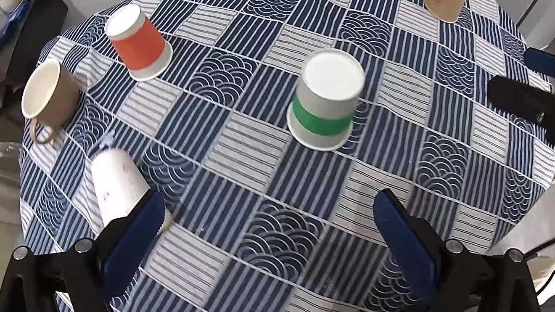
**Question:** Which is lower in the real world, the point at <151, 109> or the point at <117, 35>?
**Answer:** point at <151, 109>

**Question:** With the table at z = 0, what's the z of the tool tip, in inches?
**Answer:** 5.4

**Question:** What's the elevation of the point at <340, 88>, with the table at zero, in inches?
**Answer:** 3.5

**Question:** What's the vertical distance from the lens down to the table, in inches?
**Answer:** 10.6

